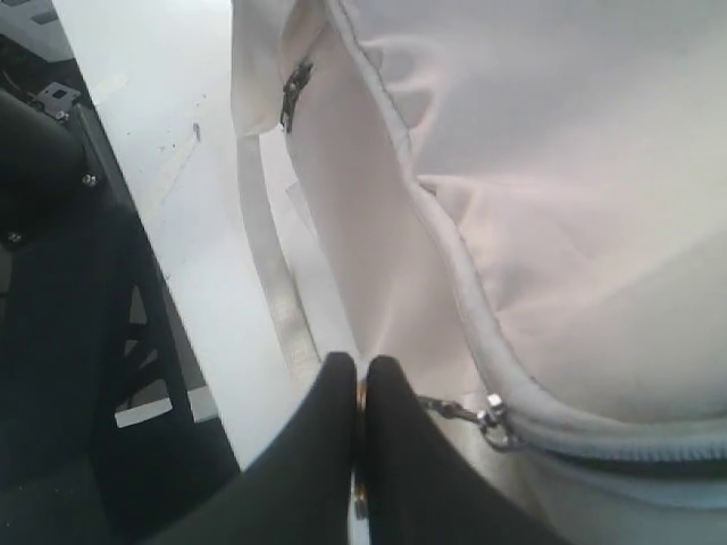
Measured from the camera, the farther of pixel 445,459 and pixel 557,256 is pixel 557,256.
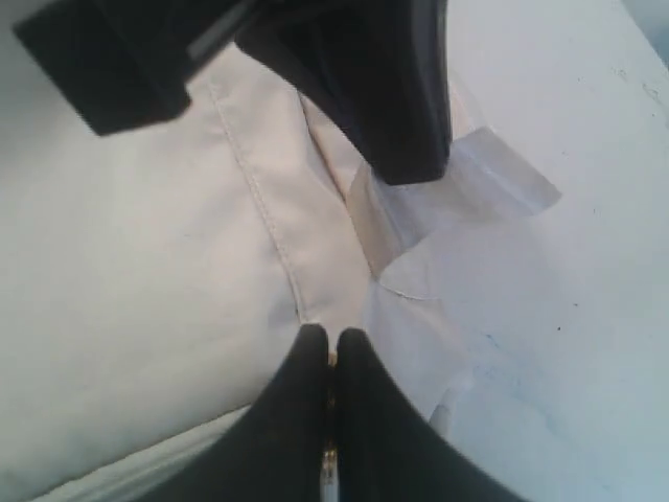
Measured from the camera, the farther of pixel 331,75 and pixel 644,293 is pixel 644,293.
